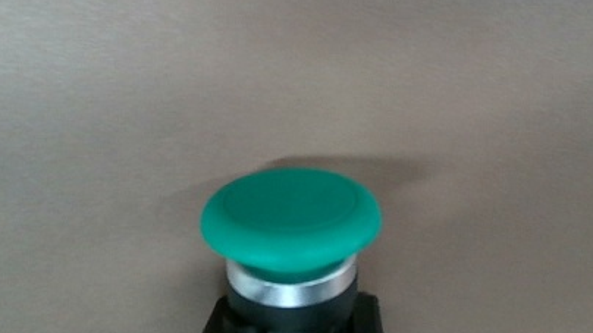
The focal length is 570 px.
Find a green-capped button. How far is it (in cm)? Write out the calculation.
Location: (288, 222)
Opposite edges: (201, 229), (380, 217)
Size in the image = sqrt((380 - 201)^2 + (229 - 217)^2) = 179 px
Physical size ≈ 3.7 cm
Distance = focal length * physical size / size in the image = 570 * 3.7 / 179 = 11.8 cm
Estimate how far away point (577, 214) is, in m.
0.153
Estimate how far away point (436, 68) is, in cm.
14.1
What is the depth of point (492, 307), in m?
0.158
